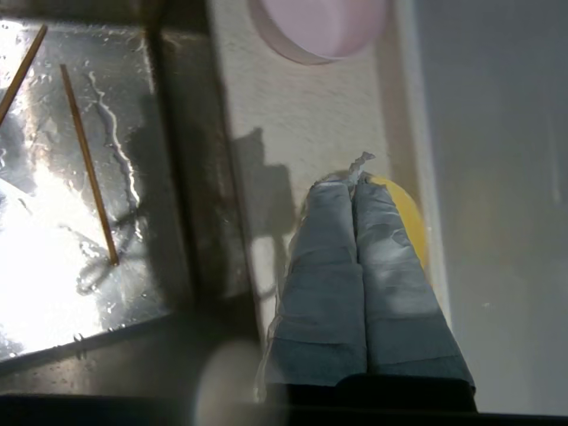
what is distance of pixel (532, 86) to the camera
A. 255 mm
B. 137 mm
A
what is distance of pixel (536, 230) to the camera
A. 456 mm
B. 268 mm
C. 92 mm
D. 157 mm
B
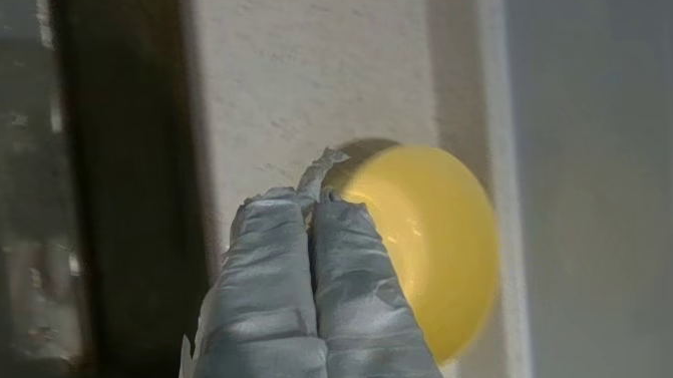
what is distance of the yellow bowl at (442, 242) to the camera
A. 745 mm
B. 380 mm
B
what is distance of pixel (602, 134) to the camera
A. 647 mm
B. 2154 mm
C. 1181 mm
D. 355 mm
D
